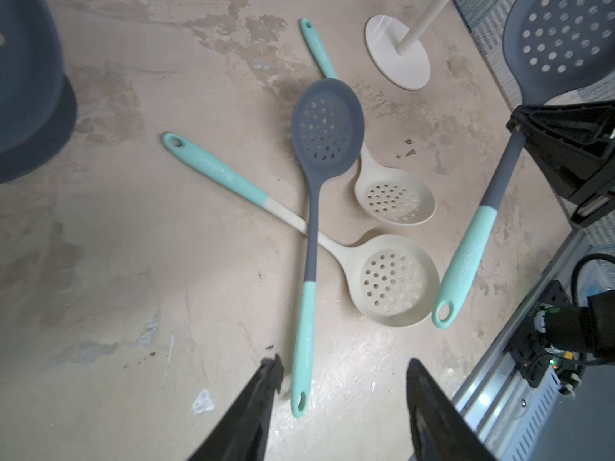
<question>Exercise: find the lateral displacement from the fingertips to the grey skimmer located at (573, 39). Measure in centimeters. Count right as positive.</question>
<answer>20.0</answer>
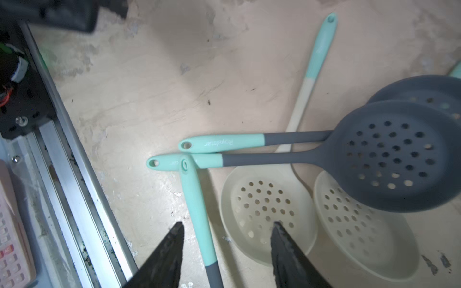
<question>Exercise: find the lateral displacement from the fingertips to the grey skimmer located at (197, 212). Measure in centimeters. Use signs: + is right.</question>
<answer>-3.5</answer>
